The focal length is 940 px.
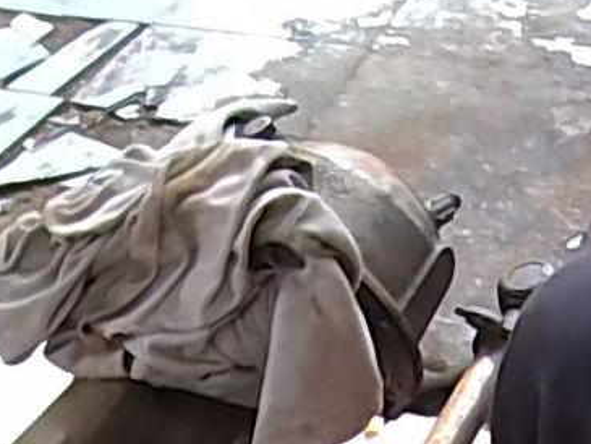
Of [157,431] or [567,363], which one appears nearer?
[567,363]

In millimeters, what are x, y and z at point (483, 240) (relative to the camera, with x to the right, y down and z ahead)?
(212, 21, 1060)

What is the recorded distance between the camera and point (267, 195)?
18.28 inches

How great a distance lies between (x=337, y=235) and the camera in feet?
1.520

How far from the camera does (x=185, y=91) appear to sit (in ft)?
4.616

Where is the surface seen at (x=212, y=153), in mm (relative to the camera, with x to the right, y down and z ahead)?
(-44, -36, 499)

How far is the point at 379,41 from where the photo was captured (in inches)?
56.33

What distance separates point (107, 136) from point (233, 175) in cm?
89.3

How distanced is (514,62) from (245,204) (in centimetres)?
96.8

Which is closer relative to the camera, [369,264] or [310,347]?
[310,347]

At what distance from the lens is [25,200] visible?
124.7 centimetres

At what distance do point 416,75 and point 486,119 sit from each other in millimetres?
150

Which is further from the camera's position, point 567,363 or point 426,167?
point 426,167

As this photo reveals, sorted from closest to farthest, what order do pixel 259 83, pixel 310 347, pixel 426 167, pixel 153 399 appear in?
pixel 310 347 < pixel 153 399 < pixel 426 167 < pixel 259 83

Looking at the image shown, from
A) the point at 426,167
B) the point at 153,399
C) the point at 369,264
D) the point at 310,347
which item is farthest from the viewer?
the point at 426,167

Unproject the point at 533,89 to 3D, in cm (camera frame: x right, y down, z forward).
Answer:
(32.4, -18.0, 128.2)

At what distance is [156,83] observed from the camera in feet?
4.693

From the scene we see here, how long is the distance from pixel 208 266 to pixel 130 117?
941mm

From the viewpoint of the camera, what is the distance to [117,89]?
1429mm

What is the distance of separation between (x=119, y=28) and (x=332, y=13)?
36.2cm

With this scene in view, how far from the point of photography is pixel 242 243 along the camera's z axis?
0.463 meters

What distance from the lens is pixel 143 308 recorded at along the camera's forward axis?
48.2 cm

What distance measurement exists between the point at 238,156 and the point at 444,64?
92.3 cm
